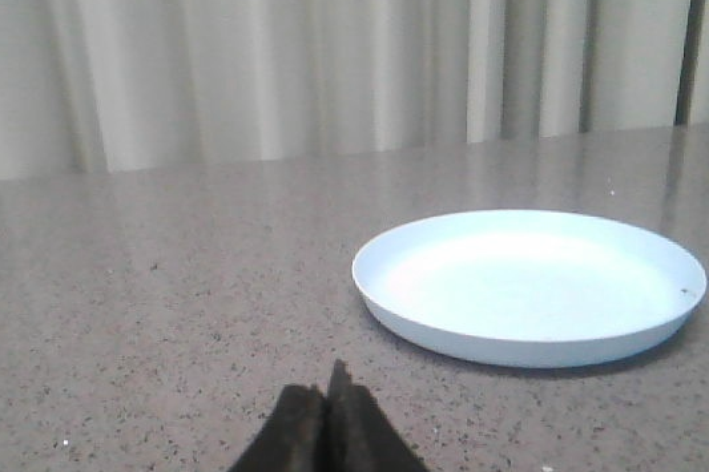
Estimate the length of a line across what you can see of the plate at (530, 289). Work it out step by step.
True span: about 17.3 cm
Opposite edges: (359, 289), (705, 289)
Apparent span = 705 - 359 = 346 px
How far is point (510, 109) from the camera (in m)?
0.772
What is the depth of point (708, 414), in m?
0.259
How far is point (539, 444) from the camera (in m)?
0.249
